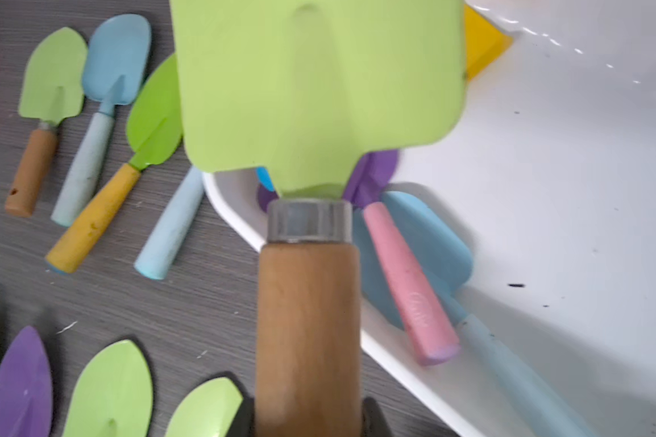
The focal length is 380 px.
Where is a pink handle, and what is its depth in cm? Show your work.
Pixel: (428, 328)
Opposite edges: (380, 202), (442, 361)
Size in the image = sqrt((442 - 380)^2 + (361 - 202)^2) = 171 px
Physical size ≈ 10.0 cm
Distance from the camera = focal length * physical size / size in the image = 380 * 10.0 / 171 = 22.2 cm
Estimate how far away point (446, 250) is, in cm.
25.6
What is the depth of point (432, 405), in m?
0.192
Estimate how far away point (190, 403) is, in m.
0.297
